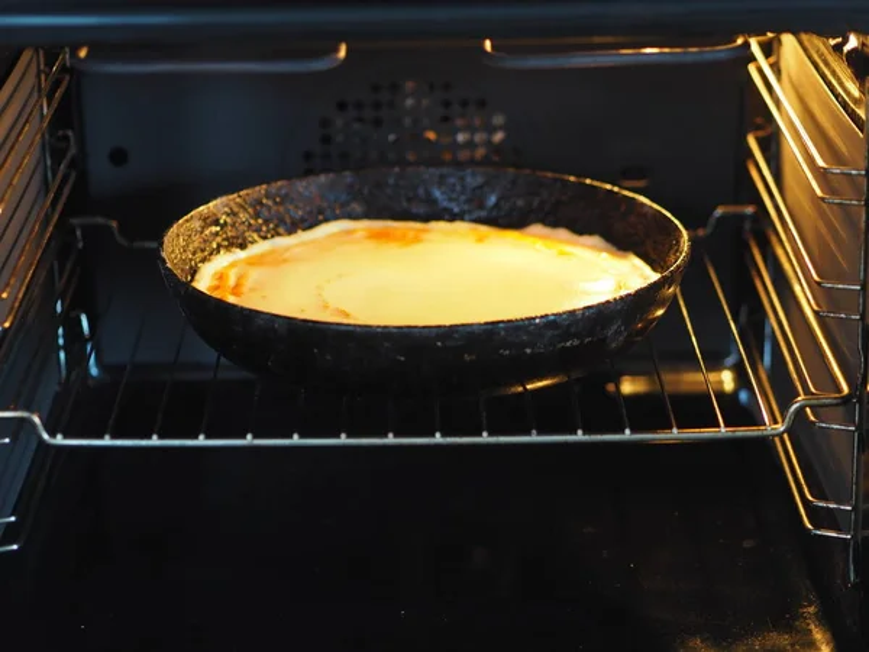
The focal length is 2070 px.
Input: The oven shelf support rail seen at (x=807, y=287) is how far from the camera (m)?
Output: 1.140
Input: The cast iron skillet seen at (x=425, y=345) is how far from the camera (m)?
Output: 1.022
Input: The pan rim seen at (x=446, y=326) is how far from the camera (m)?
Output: 1.018
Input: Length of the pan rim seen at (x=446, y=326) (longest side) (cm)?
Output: 27.9
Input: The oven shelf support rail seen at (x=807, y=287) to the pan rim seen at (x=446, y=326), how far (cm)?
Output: 23.5
